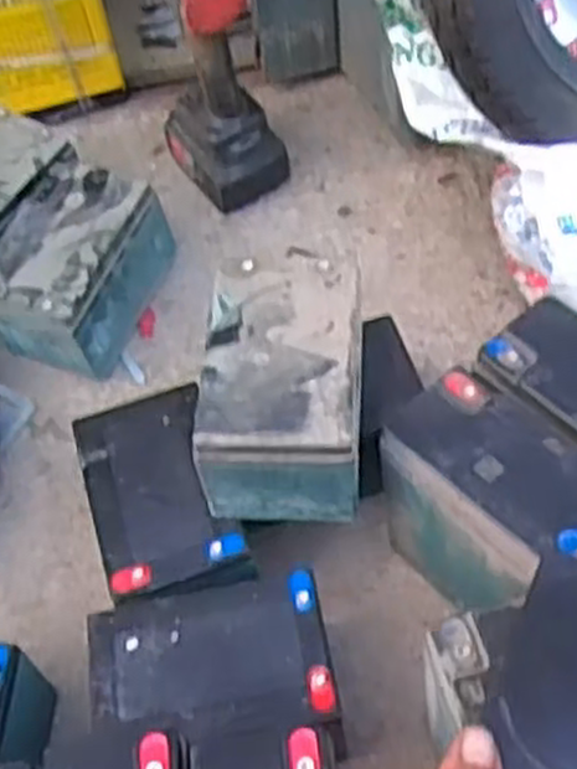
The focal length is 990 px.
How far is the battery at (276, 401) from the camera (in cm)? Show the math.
Edges: (294, 248), (294, 521)
True size ≈ 18.2 cm
Size in pixels = 521 − 248 = 273 px
Depth = focal length × true size ÷ size in pixels = 990 × 18.2 ÷ 273 = 66.0 cm
